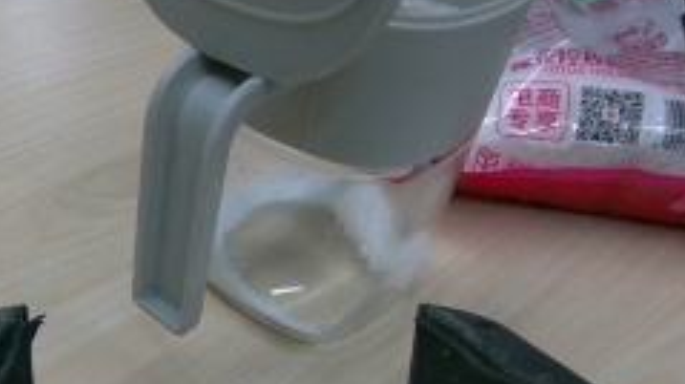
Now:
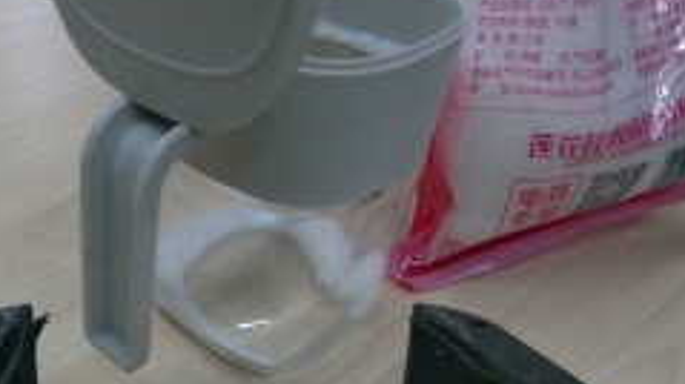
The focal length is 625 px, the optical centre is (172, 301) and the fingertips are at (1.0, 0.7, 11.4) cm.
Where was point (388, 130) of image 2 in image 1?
[458, 90]
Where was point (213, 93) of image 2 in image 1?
[297, 40]
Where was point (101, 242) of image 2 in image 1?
[163, 199]
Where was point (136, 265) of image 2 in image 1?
[199, 222]
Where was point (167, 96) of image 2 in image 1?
[243, 45]
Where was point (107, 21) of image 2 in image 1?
out of view
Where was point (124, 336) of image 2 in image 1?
[176, 298]
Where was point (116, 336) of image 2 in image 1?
[165, 299]
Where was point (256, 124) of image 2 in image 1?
[335, 77]
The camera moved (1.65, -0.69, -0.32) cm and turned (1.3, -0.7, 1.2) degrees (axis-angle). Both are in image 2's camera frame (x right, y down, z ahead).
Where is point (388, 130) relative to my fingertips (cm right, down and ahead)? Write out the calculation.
Match in image 1: (458, 90)
Lens distortion: small
Without the rotation = (458, 90) rotated by (-1.3, 0.7, -1.2) degrees = (461, 99)
Parallax in x = 461 - 388 = 73 px
Pixels from centre = 461 - 172 = 289 px
Depth = (focal length * move right - pixels from centre * move ahead) / parallax = (625 * 1.65 - 289 * (-0.32)) / 73 = (1031.25 - (-92.48)) / 73 = 1123.73 / 73 = 15.4 cm
Right of the camera = (x - centre x) * depth / focal length = (388 - 172) * 15.4 / 625 = 5.3 cm
Down from the camera = (y - centre y) * depth / focal length = (130 - 301) * 15.4 / 625 = -4.2 cm
Offset = (right, down, depth) - fingertips = (5.3, -4.2, 15.4) - (1.0, 0.7, 11.4) = (4.3, -4.9, 4.0) cm
Between the fingers? no
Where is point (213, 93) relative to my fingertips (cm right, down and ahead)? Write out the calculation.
Match in image 1: (297, 40)
Lens distortion: small
Without the rotation = (297, 40) rotated by (-1.3, 0.7, -1.2) degrees = (298, 53)
Parallax in x = 298 - 213 = 85 px
Pixels from centre = 298 - 172 = 126 px
Depth = (focal length * move right - pixels from centre * move ahead) / parallax = (625 * 1.65 - 126 * (-0.32)) / 85 = (1031.25 - (-40.32)) / 85 = 1071.57 / 85 = 12.6 cm
Right of the camera = (x - centre x) * depth / focal length = (213 - 172) * 12.6 / 625 = 0.8 cm
Down from the camera = (y - centre y) * depth / focal length = (93 - 301) * 12.6 / 625 = -4.2 cm
Offset = (right, down, depth) - fingertips = (0.8, -4.2, 12.6) - (1.0, 0.7, 11.4) = (-0.2, -4.9, 1.2) cm
Between the fingers? no
